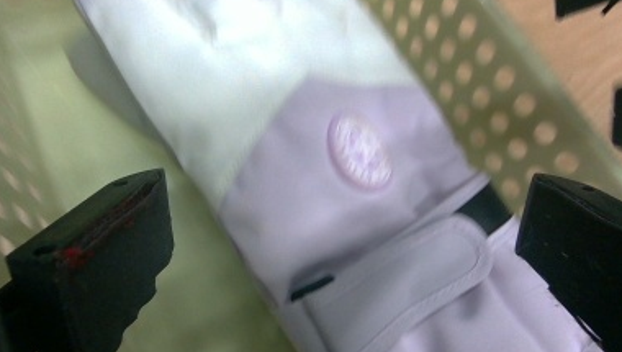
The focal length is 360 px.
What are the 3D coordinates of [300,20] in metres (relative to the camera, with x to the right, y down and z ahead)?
(-0.004, -0.060, 0.136)

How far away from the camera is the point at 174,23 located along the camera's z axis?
123 mm

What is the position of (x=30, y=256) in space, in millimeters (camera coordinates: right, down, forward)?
(-41, 12, 52)

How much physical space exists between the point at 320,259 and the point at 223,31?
0.277 feet

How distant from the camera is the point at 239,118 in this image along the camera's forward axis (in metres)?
0.117

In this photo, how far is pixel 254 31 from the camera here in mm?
126

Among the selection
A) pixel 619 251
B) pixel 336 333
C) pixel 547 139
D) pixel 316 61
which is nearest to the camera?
pixel 619 251

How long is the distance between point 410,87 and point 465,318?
3.57 inches

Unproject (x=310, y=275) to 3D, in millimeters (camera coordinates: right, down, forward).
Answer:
(0, 32, 115)

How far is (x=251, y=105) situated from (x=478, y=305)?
0.332 feet

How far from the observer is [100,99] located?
0.175 metres

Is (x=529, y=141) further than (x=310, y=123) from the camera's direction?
Yes

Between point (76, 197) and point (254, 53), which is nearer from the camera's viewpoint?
point (254, 53)

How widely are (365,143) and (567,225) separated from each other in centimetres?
6.5

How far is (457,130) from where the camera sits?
0.191 meters

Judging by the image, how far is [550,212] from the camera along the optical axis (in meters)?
0.079

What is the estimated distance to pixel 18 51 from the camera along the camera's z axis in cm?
17.2

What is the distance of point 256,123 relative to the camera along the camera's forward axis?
117mm

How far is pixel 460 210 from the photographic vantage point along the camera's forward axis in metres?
0.132

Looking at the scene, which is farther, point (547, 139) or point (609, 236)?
point (547, 139)

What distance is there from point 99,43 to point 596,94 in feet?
1.097

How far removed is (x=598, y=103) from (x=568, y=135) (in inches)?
6.91

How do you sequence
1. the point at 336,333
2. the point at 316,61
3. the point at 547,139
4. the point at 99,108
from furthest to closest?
the point at 99,108
the point at 547,139
the point at 316,61
the point at 336,333
